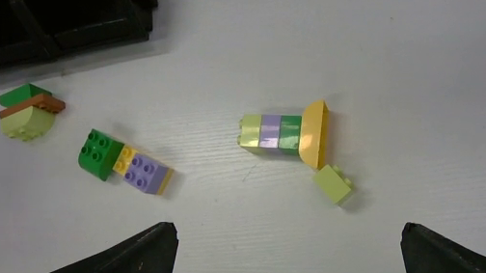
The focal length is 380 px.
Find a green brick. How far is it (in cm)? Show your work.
Pixel: (100, 150)
Opposite edges: (90, 172), (108, 136)
Size in the image = sqrt((108 - 90)^2 + (172 - 136)^2) = 40 px
True size: about 4.3 cm
Depth = focal length * true size / size in the image = 380 * 4.3 / 40 = 40.9 cm
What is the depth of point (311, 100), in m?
0.38
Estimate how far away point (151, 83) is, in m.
0.43
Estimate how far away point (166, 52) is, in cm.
42.7
